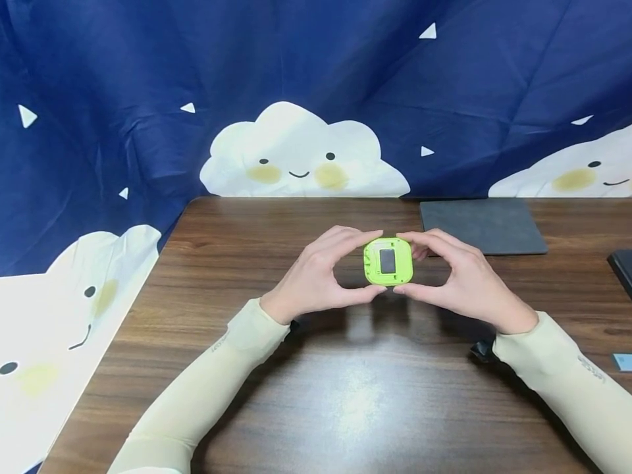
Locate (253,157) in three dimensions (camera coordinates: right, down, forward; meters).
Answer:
(-0.129, -0.184, 0.671)

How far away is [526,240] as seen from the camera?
551mm

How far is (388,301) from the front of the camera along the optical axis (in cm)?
53.7

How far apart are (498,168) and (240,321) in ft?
1.738

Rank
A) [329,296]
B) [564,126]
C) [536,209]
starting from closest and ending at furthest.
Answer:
[329,296]
[564,126]
[536,209]

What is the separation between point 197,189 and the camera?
30.98 inches

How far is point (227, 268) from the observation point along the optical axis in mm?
651

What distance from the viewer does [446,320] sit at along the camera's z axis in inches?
19.87

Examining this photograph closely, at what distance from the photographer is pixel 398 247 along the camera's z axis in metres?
0.399

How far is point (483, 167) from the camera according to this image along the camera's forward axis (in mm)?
550

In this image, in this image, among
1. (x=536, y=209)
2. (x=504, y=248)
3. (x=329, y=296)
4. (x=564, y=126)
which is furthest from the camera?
(x=536, y=209)

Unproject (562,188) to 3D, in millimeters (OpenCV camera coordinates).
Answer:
(513, -113, 611)

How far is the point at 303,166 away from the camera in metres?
0.677

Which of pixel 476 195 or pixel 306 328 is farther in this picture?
pixel 476 195

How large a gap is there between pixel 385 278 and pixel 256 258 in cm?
32.9

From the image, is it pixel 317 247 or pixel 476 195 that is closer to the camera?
pixel 317 247

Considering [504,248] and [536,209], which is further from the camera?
[536,209]

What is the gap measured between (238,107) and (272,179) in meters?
0.193

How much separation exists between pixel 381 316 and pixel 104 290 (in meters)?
0.474

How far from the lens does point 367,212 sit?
0.703 meters

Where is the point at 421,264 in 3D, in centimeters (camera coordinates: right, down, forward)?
(14.8, 4.4, 43.0)

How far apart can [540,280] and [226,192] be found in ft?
2.274

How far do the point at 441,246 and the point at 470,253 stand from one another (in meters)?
0.034
